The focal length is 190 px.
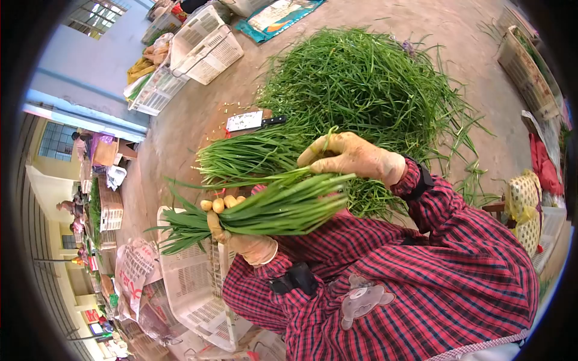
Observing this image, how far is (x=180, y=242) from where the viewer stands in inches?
12.64

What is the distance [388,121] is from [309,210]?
1.928ft

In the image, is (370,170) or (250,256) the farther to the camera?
(250,256)

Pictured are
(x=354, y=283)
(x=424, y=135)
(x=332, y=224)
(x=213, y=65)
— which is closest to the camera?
(x=354, y=283)

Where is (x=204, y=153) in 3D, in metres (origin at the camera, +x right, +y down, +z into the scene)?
(-0.373, -0.100, 0.680)

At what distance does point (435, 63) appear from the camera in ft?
2.456

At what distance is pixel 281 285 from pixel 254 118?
23.37 inches

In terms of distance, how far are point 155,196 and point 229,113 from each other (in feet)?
4.184

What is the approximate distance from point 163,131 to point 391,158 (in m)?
1.850

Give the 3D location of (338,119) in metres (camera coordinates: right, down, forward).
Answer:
(0.177, -0.248, 0.744)

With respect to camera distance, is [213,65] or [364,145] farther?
[213,65]

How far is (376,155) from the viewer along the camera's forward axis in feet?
0.886

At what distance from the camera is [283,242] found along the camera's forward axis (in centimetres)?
40.5

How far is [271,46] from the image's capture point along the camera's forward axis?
1063mm

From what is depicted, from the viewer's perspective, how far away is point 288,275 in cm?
32.9

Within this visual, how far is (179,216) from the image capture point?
0.317 meters

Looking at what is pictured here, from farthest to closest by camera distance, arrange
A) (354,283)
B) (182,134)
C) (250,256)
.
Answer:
1. (182,134)
2. (250,256)
3. (354,283)

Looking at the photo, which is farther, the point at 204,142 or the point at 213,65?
the point at 213,65

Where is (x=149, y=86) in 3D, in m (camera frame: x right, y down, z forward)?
(-1.295, -0.810, 1.097)

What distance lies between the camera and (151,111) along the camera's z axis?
134.8cm

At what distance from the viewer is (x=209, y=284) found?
3.333ft

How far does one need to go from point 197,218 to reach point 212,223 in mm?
45

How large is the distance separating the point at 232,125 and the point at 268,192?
0.546 meters
